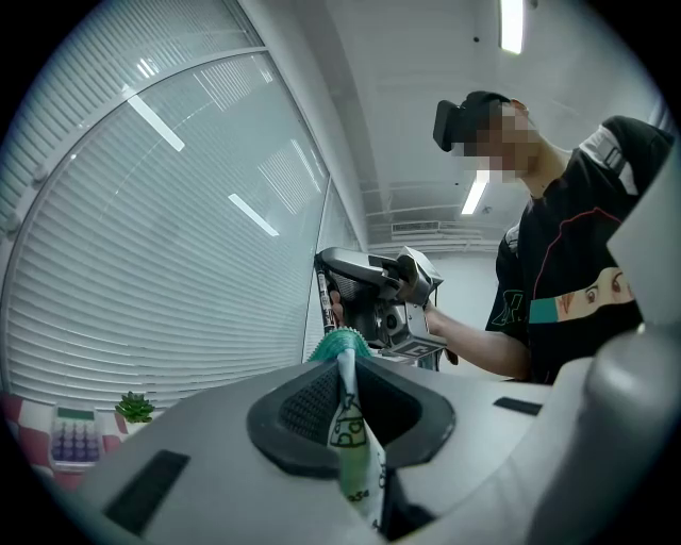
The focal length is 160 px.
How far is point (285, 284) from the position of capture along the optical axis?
0.752m

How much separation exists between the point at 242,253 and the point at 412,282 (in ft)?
1.845

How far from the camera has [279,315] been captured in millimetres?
694

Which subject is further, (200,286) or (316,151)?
(316,151)

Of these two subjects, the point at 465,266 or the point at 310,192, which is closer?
the point at 310,192

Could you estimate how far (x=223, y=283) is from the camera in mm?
452

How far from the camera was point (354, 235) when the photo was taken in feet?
6.894

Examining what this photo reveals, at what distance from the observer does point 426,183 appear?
7.152 feet

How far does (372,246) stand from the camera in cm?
304.2

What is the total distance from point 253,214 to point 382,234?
2.853m

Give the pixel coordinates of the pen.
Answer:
(321, 298)

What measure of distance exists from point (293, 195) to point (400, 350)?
35.04 inches

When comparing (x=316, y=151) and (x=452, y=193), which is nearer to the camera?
(x=316, y=151)

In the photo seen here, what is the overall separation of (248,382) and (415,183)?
9.438ft

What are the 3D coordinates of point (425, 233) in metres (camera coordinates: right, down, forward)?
(1.507, -0.730, 2.665)

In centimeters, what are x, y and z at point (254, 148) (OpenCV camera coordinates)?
(-36.9, -53.5, 53.1)

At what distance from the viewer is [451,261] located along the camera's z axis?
283.6 centimetres

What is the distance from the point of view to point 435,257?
2967 millimetres
